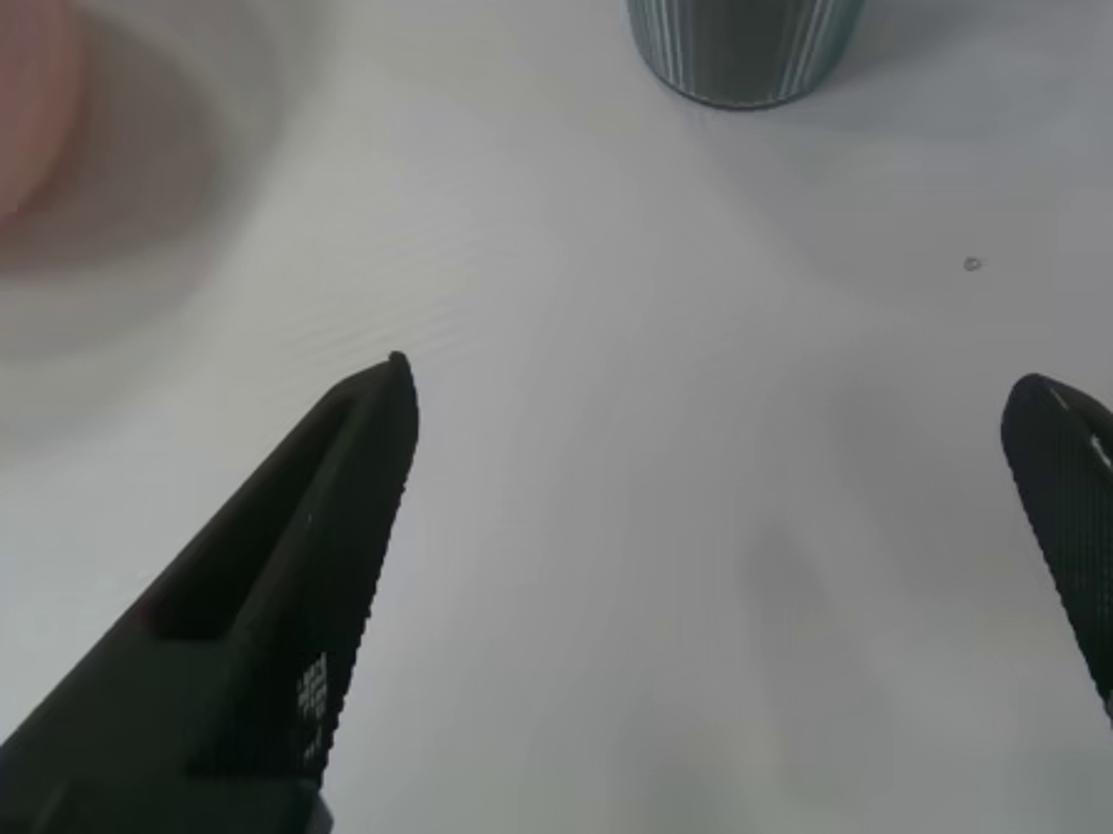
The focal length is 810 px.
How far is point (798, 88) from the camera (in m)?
0.250
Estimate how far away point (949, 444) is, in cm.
23.5
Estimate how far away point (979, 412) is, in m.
0.237
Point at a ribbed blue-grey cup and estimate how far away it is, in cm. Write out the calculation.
Location: (740, 33)
Opposite edges: (636, 41), (847, 41)
Apparent size = 847 - 636 = 211 px
Physical size ~ 6.3 cm
Depth = focal length * physical size / apparent size = 810 * 6.3 / 211 = 24.2 cm
